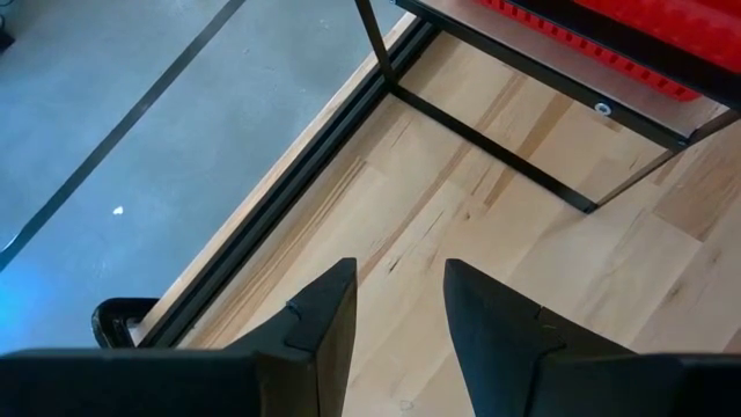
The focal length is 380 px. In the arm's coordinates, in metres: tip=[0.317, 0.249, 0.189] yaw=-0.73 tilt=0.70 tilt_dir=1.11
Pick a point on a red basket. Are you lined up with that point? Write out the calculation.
Red basket: pixel (696, 24)
Spot straight below the gripper: (444, 314)
Gap right in the picture: about 0.099 m
Gap up in the picture: about 0.082 m
Picture right, in the arm's axes = (cos(yaw), sin(yaw)) = (cos(-0.73), sin(-0.73)) = (0.745, -0.667)
Picture up, in the arm's axes = (-sin(yaw), cos(yaw)) = (0.667, 0.745)
Move = gap right * picture right + gap up * picture up = 0.099 * (0.745, -0.667) + 0.082 * (0.667, 0.745) = (0.128, -0.005) m
Goal = tip + move = (0.317, 0.249) + (0.128, -0.005) = (0.445, 0.244) m
Length of the move = sqrt(0.128^2 + (-0.005)^2) = 0.128 m
Lined up (within 0.02 m)? 0.128 >= 0.02, so no
